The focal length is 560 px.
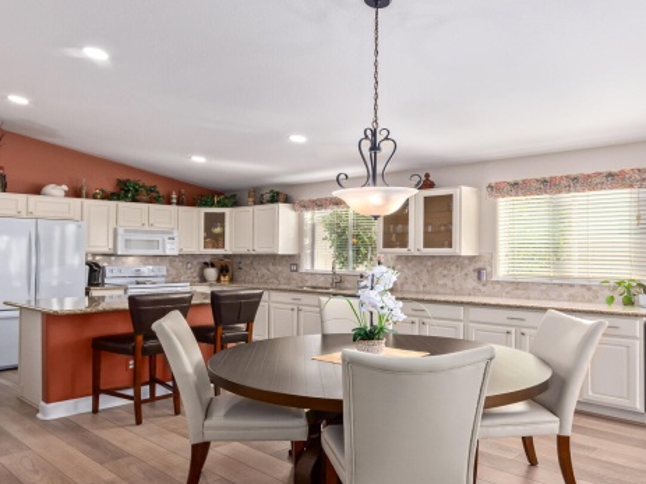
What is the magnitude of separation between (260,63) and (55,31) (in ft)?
4.29

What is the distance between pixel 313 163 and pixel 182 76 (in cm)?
218

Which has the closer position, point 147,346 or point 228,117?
point 147,346

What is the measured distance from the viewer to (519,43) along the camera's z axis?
116 inches

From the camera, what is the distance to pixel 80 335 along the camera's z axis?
4115 millimetres

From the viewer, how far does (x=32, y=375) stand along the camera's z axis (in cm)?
412

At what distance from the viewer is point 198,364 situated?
104 inches

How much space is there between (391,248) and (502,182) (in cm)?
127

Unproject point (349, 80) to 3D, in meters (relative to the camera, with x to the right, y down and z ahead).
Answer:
(0.18, -1.06, 3.68)

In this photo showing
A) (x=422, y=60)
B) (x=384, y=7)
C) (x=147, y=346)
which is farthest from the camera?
(x=147, y=346)

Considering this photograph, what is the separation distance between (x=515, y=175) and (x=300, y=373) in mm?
3487

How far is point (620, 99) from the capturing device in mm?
3504

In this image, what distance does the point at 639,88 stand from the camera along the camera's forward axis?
332 centimetres

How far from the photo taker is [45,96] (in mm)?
4870

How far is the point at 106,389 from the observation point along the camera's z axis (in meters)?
4.08

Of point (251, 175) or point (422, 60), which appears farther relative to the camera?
point (251, 175)

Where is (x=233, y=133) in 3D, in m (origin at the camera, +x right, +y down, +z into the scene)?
(-0.82, -1.00, 5.15)

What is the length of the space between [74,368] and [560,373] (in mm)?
3275

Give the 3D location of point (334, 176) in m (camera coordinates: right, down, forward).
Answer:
(0.13, -0.75, 6.45)

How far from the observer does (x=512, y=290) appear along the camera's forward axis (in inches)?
198

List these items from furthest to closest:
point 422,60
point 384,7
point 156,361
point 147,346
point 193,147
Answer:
1. point 193,147
2. point 156,361
3. point 147,346
4. point 422,60
5. point 384,7

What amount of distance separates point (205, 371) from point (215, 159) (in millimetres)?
3894
